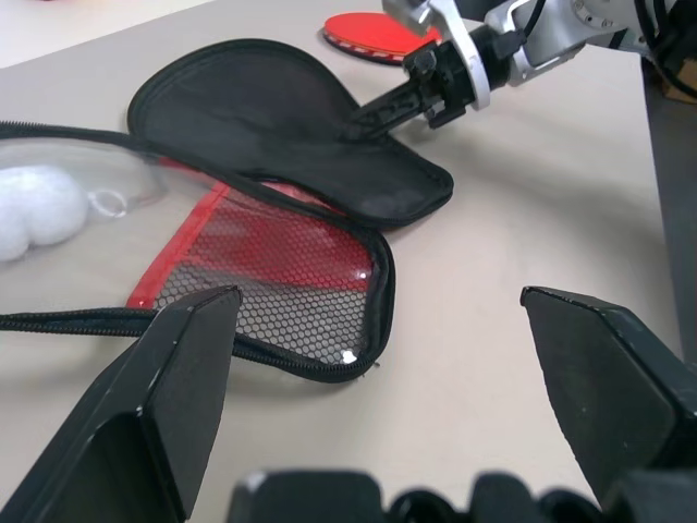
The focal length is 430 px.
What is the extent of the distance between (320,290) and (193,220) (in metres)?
0.092

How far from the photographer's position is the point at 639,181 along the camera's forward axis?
14.17 inches

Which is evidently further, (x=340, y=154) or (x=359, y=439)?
(x=340, y=154)

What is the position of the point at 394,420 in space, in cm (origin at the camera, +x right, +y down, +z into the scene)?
(2.0, 6.8, 18.5)

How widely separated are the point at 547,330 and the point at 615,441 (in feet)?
0.090

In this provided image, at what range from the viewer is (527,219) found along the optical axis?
30.6cm

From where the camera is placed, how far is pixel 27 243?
0.225 metres

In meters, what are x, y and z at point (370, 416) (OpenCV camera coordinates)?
(0.010, 0.066, 0.185)

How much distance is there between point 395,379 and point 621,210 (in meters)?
0.244

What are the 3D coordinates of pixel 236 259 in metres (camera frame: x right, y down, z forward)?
(-0.062, -0.002, 0.238)

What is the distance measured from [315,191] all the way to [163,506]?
233 mm

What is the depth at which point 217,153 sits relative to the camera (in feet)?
1.000

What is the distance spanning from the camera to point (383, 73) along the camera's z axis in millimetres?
459

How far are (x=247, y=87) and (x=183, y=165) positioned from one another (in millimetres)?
118

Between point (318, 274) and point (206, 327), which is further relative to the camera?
point (318, 274)

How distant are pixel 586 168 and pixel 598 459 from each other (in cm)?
35.3

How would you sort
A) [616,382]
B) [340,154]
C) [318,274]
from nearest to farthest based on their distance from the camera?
1. [616,382]
2. [318,274]
3. [340,154]

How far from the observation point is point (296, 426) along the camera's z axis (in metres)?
0.177

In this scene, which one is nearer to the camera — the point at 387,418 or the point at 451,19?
the point at 387,418

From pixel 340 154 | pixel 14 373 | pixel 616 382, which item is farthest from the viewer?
pixel 340 154

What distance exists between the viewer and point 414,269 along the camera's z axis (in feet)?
0.840

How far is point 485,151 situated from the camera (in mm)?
367

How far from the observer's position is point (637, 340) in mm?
69
